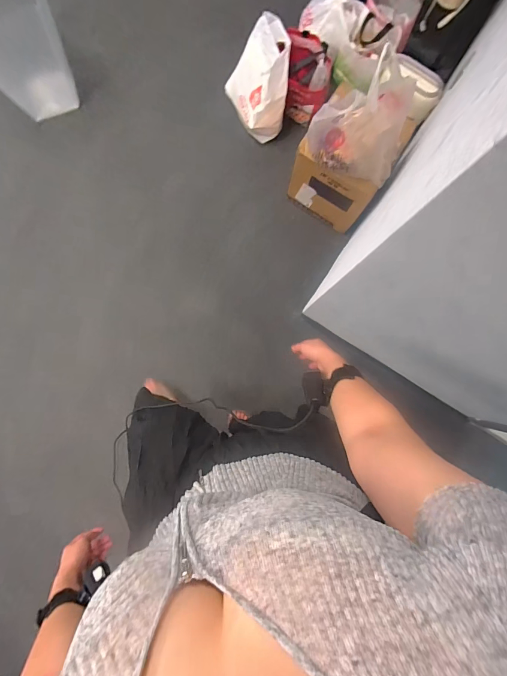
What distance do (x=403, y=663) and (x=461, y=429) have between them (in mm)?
1363

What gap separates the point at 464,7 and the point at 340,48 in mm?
514

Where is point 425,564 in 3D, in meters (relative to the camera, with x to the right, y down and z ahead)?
(0.103, 0.135, 0.199)

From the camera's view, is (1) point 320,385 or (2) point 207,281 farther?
(2) point 207,281

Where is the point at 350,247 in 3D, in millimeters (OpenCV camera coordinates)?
(395, -371, 1357)

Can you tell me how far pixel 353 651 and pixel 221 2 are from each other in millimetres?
2197

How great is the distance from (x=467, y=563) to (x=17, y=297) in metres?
1.741

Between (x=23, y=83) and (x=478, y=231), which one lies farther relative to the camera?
(x=23, y=83)

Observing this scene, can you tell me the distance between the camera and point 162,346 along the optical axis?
1.427 m

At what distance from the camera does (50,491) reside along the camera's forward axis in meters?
1.411

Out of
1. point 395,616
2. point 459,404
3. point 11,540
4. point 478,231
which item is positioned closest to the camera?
point 395,616

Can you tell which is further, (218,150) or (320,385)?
(218,150)

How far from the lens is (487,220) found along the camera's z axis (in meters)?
0.436

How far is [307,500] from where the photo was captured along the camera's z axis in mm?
255

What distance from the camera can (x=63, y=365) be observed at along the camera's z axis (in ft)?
4.824

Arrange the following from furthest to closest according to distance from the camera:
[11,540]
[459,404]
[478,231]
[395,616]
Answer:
[11,540] → [459,404] → [478,231] → [395,616]

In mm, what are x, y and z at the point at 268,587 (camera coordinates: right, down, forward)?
(9, 152, 203)

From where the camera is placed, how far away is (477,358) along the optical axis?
0.849 meters

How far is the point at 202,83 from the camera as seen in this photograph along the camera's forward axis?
5.670 ft

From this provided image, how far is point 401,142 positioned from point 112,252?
122.1cm

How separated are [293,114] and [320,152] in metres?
0.528

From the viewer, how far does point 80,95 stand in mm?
1466

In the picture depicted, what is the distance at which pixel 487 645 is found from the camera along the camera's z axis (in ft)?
0.507
